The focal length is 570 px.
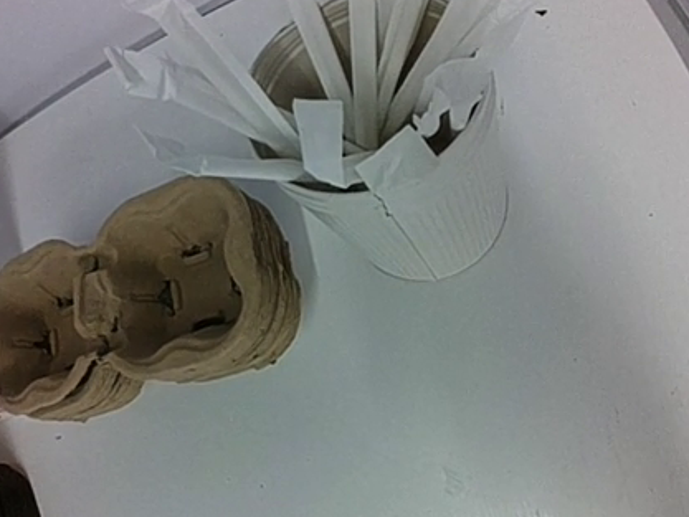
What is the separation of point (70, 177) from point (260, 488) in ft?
1.05

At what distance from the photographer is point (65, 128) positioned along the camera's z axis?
49.1 centimetres

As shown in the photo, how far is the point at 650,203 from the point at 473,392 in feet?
0.53

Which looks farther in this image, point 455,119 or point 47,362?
point 47,362

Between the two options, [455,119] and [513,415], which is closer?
[455,119]

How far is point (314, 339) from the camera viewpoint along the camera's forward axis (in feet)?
1.20

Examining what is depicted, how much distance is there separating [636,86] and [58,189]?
478 millimetres

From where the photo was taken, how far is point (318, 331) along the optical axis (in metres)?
0.37

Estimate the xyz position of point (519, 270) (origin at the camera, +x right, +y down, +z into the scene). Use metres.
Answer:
(0.107, 0.006, 0.335)

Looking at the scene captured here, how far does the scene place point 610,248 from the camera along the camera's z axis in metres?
0.32

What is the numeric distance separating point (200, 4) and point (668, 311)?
0.46 m

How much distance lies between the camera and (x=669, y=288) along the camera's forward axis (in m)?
0.30

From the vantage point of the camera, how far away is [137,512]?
374mm

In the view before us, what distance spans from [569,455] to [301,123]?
0.25 meters

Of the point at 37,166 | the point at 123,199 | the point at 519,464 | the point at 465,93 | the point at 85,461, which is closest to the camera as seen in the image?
the point at 465,93

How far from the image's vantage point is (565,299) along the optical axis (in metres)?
0.32

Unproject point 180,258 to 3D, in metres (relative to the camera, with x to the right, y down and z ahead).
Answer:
(-0.101, -0.001, 0.342)

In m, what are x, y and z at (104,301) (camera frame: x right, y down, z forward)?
(-0.137, 0.023, 0.305)

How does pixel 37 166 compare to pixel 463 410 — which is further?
pixel 37 166

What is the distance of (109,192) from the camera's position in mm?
451

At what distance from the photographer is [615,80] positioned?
345 mm

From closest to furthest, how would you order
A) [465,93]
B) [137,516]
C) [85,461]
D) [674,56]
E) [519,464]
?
1. [465,93]
2. [519,464]
3. [674,56]
4. [137,516]
5. [85,461]

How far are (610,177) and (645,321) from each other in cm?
9.3
